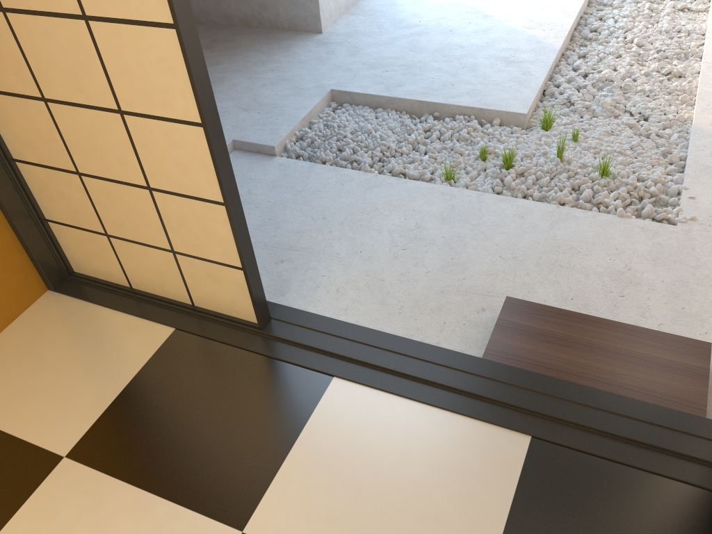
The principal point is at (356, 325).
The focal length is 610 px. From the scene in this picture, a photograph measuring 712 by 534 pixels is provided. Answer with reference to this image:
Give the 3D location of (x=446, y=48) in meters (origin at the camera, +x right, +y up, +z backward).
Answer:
(0.59, 1.82, -4.04)

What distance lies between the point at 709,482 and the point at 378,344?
1.07m

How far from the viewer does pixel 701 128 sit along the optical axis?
3213 millimetres

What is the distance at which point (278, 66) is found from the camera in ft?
13.3

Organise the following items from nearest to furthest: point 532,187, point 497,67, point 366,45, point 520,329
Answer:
point 520,329 < point 532,187 < point 497,67 < point 366,45

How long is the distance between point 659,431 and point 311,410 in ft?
3.45

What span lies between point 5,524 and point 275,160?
2215 mm

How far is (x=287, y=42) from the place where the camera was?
4.33m

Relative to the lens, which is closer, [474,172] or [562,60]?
[474,172]

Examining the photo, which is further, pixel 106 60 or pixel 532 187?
pixel 532 187

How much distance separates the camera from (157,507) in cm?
178

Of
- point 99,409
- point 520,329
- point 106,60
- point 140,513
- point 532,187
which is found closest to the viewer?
point 106,60

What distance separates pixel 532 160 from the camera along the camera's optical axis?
3.17 metres

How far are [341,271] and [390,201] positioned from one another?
54 centimetres

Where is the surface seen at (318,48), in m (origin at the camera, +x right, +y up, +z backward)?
(-0.26, 1.90, -4.21)

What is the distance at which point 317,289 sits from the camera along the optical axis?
102 inches

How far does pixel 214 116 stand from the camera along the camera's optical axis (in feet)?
5.50

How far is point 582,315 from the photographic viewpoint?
7.29 ft

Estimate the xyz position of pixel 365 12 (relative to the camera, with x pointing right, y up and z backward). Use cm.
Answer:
(7, 234, -460)

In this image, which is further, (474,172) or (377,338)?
(474,172)

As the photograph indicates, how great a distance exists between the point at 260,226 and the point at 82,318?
931 millimetres

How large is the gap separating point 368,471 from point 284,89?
2.79 m

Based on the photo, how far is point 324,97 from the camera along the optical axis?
370 centimetres
